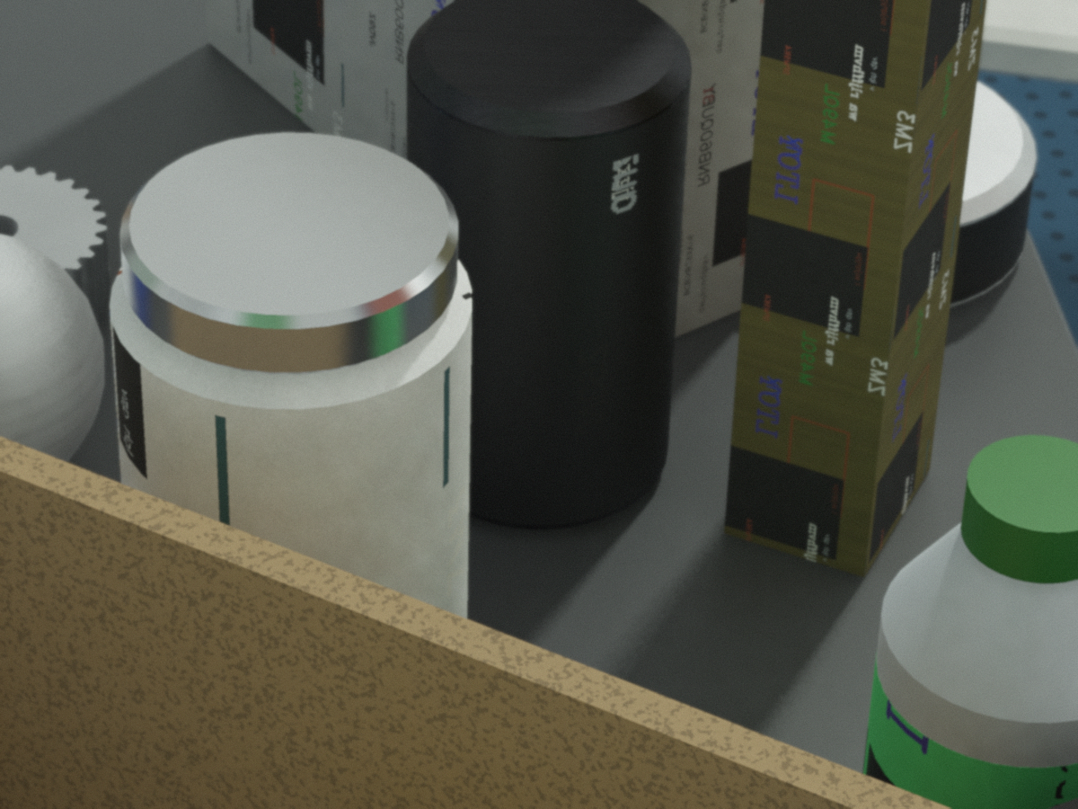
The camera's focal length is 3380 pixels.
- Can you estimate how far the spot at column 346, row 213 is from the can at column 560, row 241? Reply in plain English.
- Measured point to point, the can at column 560, row 241 and the spot at column 346, row 213 are 0.082 m apart.
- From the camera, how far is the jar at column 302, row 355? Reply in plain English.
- Seen from the camera, the jar at column 302, row 355 lies at a depth of 0.683 m.
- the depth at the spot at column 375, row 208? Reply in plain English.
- The distance from the camera to the spot at column 375, row 208 comes out to 0.709 m.
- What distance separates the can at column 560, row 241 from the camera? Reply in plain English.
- From where the picture was taken, the can at column 560, row 241 is about 0.775 m away.
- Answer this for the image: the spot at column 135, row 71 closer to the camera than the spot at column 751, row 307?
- No
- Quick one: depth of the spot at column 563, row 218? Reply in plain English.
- The camera sees the spot at column 563, row 218 at a depth of 0.772 m.
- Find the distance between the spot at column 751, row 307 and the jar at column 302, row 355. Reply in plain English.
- The direct distance between the spot at column 751, row 307 and the jar at column 302, row 355 works out to 0.145 m.
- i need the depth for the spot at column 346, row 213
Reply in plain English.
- Judging by eye, the spot at column 346, row 213 is 0.707 m from the camera.
